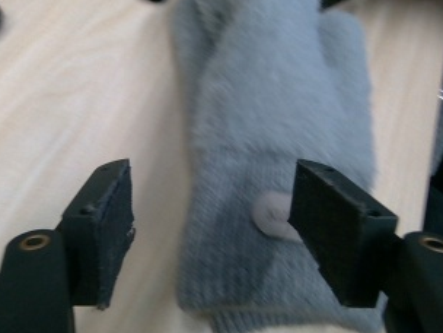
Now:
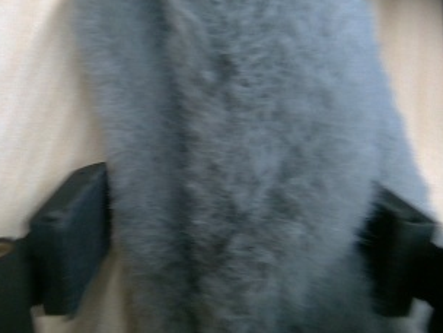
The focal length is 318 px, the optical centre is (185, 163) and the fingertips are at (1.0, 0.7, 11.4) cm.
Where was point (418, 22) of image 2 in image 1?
[419, 33]
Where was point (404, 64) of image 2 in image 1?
[397, 65]
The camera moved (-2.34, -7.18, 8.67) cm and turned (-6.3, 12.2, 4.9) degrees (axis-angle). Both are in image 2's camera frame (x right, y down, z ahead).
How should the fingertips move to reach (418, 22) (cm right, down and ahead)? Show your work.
In image 1: (419, 33)
Lens distortion: small
Without the rotation = (419, 33) rotated by (6.3, -12.2, -4.9) degrees = (324, -7)
Disparity in x = 324 - 418 = -94 px
Pixels from centre = 324 - 185 = 139 px
Depth = (focal length * move right - pixels from centre * move ahead) / disparity = (318 * (-2.34) - 139 * 8.67) / (-94) = (-744.12 - 1205.13) / (-94) = -1949.25 / (-94) = 20.7 cm
Right of the camera ≈ 15.4 cm
Down from the camera ≈ -9.3 cm
Offset = (right, down, depth) - fingertips = (15.4, -9.3, 20.7) - (1.0, 0.7, 11.4) = (14.4, -10.0, 9.3) cm
Between the fingers? no
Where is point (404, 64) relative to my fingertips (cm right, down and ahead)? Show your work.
In image 1: (397, 65)
Lens distortion: small
Without the rotation = (397, 65) rotated by (6.3, -12.2, -4.9) degrees = (307, 24)
Disparity in x = 307 - 404 = -97 px
Pixels from centre = 307 - 185 = 122 px
Depth = (focal length * move right - pixels from centre * move ahead) / disparity = (318 * (-2.34) - 122 * 8.67) / (-97) = (-744.12 - 1057.74) / (-97) = -1801.86 / (-97) = 18.6 cm
Right of the camera ≈ 13.0 cm
Down from the camera ≈ -5.9 cm
Offset = (right, down, depth) - fingertips = (13.0, -5.9, 18.6) - (1.0, 0.7, 11.4) = (12.0, -6.6, 7.2) cm
Between the fingers? no
